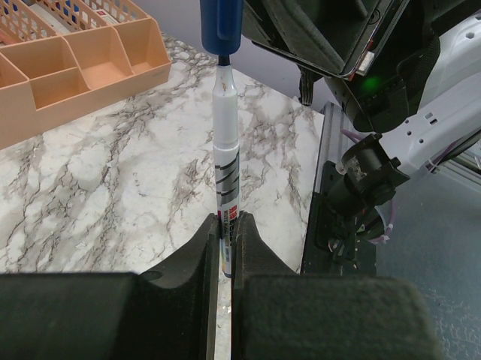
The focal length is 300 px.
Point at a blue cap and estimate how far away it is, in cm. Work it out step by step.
Location: (221, 15)
Opposite edges: (201, 27), (240, 27)
Size in the image = 240 - 201 = 39 px
Real size ≈ 1.0 cm
Depth = focal length * real size / size in the image = 300 * 1.0 / 39 = 7.7 cm
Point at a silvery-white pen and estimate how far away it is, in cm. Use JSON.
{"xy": [224, 94], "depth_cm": 9.4}
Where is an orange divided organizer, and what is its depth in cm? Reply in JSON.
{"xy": [58, 78], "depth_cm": 39.6}
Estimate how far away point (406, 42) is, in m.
0.222
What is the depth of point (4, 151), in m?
0.367
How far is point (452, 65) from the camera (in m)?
0.246
